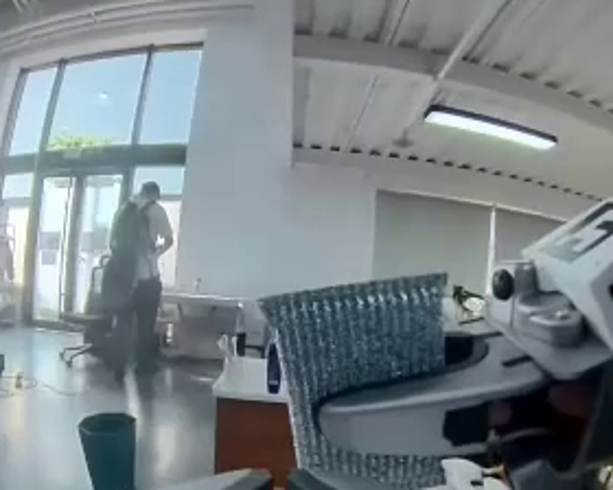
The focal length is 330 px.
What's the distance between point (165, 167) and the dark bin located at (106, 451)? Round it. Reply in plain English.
They're about 3.8 meters apart.

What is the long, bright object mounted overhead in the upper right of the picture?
It is a ceiling light fixture.

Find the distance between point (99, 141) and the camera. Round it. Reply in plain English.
It's 4.1 meters away.

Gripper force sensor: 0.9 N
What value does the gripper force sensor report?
0.9 N

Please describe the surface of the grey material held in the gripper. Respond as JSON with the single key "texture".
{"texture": "bubbled"}

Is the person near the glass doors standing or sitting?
Standing.

